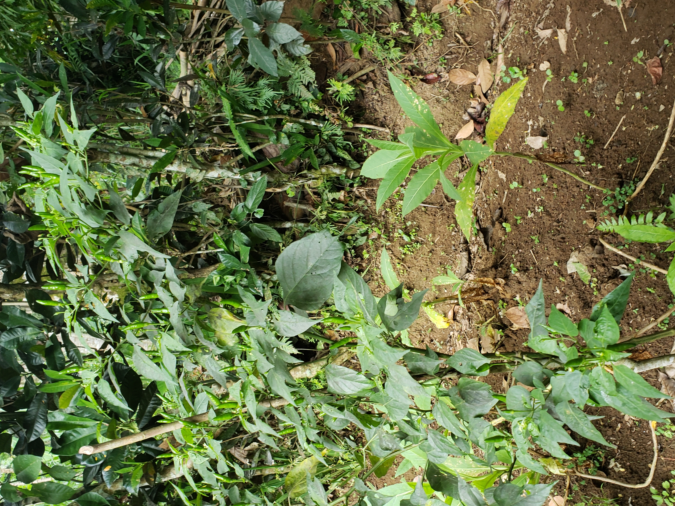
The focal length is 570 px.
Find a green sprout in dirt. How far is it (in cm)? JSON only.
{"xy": [442, 153], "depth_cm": 64.0}
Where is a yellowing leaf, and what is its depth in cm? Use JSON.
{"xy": [503, 111], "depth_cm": 71.2}
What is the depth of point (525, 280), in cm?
91.1
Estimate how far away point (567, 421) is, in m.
0.476
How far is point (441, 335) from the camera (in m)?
1.035
